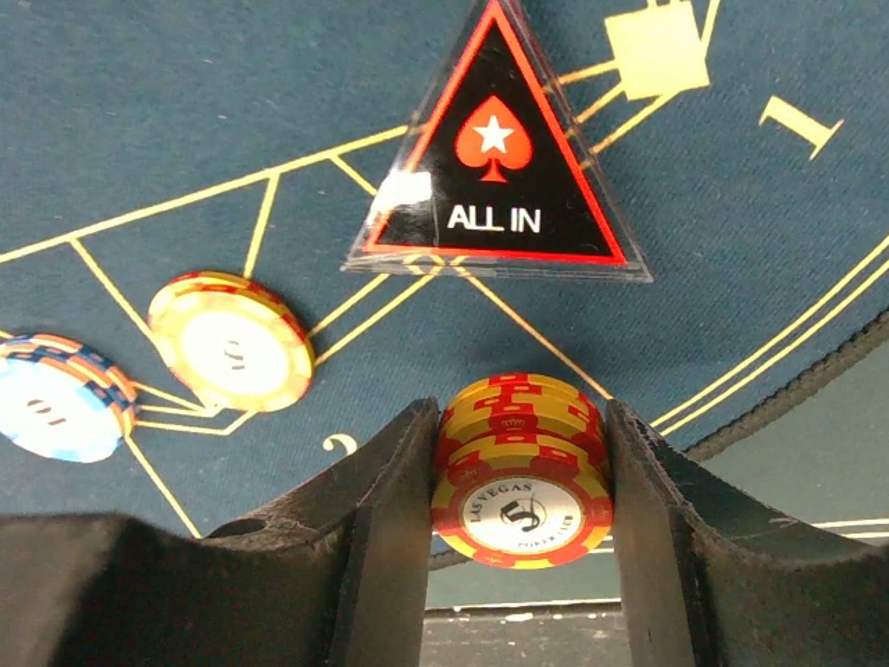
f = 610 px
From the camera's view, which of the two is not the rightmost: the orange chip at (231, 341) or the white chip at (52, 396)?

the white chip

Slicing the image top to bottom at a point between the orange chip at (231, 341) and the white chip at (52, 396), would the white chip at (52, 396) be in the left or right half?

left

